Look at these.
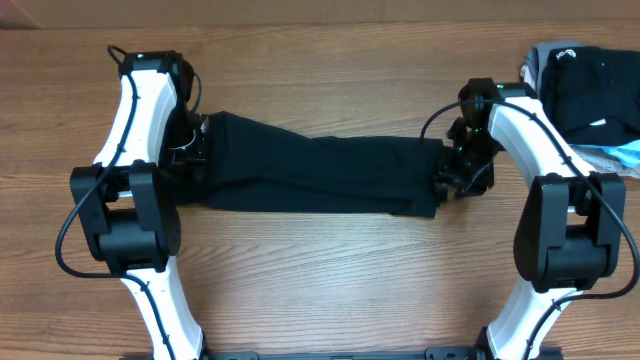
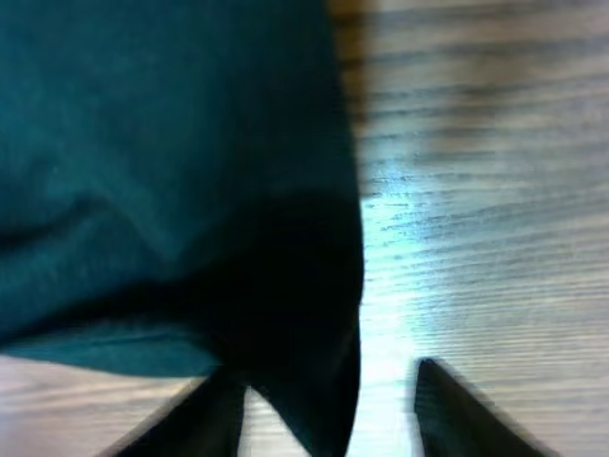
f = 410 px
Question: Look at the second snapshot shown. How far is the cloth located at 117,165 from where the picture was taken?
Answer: approx. 11.9 cm

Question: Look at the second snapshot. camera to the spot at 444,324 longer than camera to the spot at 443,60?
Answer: yes

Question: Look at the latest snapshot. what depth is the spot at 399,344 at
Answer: approx. 16.4 cm

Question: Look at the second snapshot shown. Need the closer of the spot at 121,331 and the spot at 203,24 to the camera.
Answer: the spot at 203,24

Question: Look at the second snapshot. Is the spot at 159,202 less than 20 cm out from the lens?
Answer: yes

